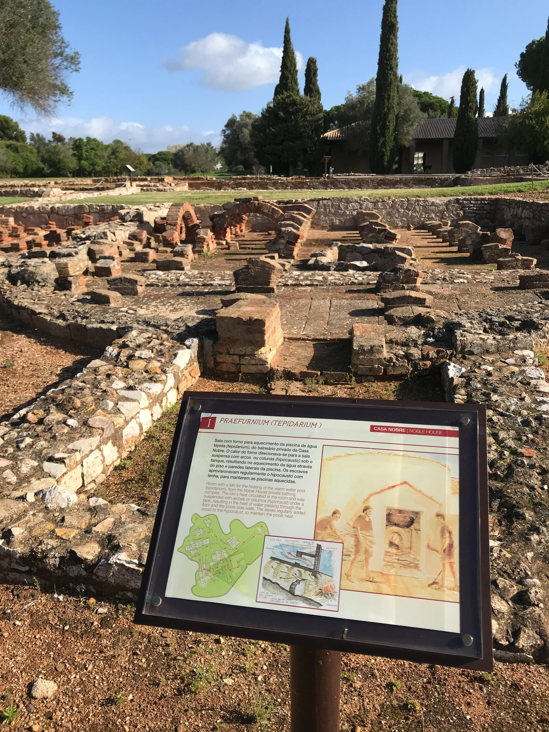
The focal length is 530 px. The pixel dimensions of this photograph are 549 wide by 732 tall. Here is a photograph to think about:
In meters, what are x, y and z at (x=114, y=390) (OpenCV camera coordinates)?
(-1.64, 0.25, 5.46)

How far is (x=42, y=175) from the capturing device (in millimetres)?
42094

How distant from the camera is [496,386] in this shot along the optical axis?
5.20m

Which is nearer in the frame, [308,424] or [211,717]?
[308,424]

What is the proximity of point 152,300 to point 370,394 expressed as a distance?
510 cm

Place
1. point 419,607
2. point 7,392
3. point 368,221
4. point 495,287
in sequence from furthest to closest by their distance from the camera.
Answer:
1. point 368,221
2. point 495,287
3. point 7,392
4. point 419,607

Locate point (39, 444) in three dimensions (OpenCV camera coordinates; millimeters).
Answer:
(-1925, 643, 4355)

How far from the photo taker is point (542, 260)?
1330 cm

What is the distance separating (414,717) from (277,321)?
527 cm

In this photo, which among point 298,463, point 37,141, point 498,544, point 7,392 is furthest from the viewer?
point 37,141

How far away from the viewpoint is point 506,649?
8.45 feet

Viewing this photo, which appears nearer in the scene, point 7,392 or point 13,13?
point 7,392

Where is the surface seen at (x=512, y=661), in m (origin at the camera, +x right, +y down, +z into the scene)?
(1.16, 1.44, 2.60)

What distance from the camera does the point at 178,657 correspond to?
9.46 ft

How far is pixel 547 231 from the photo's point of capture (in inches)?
605

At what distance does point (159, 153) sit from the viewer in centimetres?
5881

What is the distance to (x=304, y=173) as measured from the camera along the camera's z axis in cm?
4125

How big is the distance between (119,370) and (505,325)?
489cm

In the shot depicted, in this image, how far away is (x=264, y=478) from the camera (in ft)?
6.40

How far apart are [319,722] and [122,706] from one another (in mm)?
1216

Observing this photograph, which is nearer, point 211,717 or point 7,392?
point 211,717

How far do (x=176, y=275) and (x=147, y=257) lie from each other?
246cm

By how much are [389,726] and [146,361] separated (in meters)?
4.68
